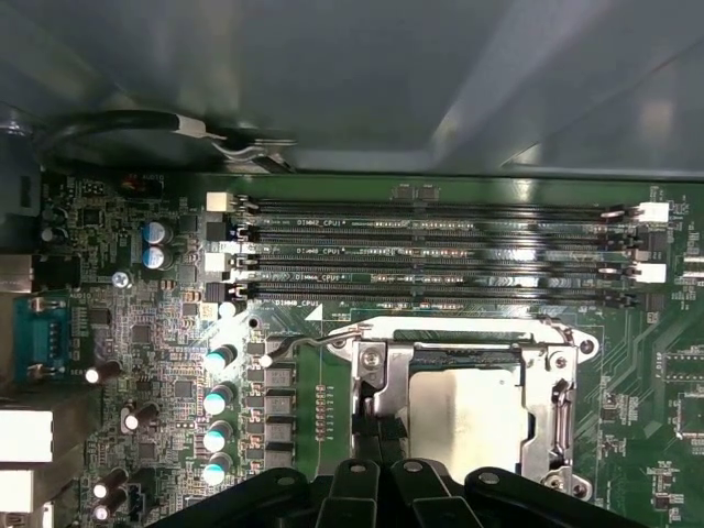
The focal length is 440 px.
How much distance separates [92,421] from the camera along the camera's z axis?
0.538ft

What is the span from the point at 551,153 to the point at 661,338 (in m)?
0.091

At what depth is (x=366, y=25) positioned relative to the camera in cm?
7.0

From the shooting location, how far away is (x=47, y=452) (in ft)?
0.455

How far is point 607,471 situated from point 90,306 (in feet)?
0.694

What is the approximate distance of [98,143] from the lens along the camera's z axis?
0.131 m

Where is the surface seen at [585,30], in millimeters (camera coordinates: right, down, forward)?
(35, -36, 64)

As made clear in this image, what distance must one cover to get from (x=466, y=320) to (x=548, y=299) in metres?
0.032

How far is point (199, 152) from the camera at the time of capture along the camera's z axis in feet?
0.473

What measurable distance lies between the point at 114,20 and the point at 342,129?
0.067 m

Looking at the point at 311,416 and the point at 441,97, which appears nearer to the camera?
the point at 441,97

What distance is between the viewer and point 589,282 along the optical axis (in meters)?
0.164

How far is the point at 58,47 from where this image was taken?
0.259 ft

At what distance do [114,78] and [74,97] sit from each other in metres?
0.014

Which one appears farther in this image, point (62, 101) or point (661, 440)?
point (661, 440)

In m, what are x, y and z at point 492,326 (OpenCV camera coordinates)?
(0.053, 0.021, 0.164)

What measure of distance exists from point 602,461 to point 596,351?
44 mm

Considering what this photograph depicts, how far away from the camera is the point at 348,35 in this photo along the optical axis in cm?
7.4

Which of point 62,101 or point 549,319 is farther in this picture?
point 549,319

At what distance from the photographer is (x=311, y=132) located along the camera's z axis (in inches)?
5.16

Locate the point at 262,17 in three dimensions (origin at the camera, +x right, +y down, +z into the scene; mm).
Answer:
(-14, -40, 69)
